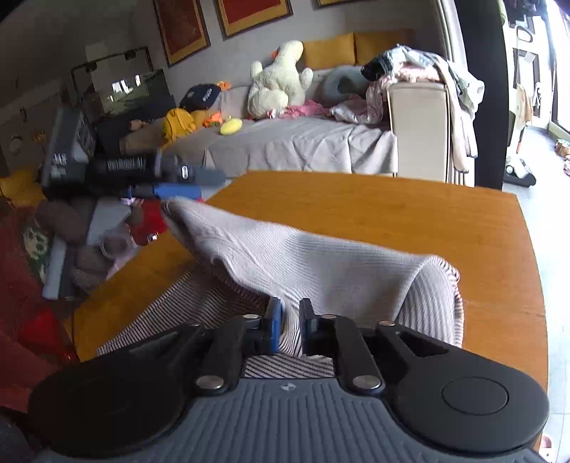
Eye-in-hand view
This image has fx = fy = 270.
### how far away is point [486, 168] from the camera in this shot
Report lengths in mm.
1177

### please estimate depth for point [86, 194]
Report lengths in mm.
180

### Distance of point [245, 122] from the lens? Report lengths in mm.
1782

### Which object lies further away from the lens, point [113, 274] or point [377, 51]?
point [377, 51]

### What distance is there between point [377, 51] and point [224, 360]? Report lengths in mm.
1844

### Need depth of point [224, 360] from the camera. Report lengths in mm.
65

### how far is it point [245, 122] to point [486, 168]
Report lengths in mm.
1641

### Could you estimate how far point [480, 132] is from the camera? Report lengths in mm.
1069

